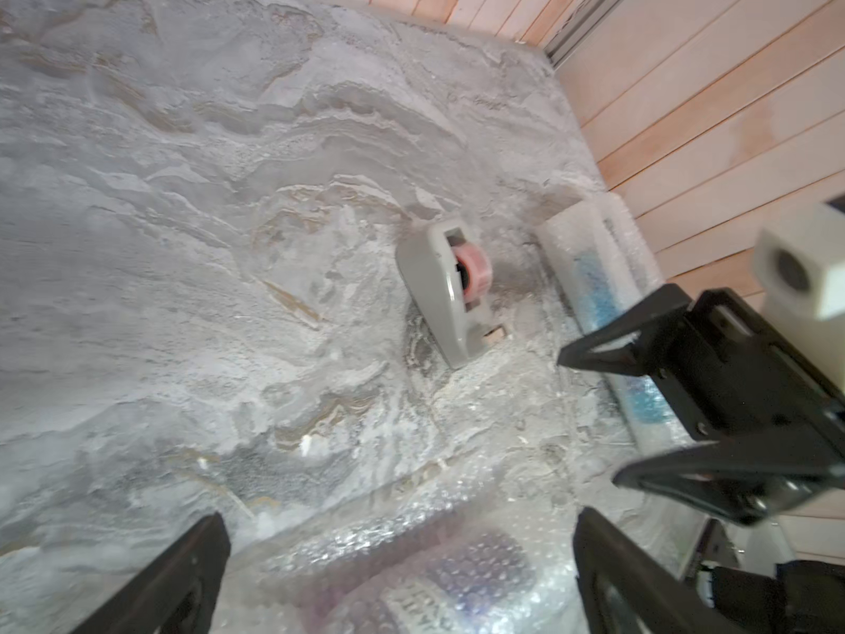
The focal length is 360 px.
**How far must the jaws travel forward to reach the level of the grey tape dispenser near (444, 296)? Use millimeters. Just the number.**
211

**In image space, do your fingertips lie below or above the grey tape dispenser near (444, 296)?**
below

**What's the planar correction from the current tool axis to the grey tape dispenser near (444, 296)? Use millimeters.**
39 to the right and 26 down

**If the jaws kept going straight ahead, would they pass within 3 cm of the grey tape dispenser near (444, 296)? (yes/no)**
no

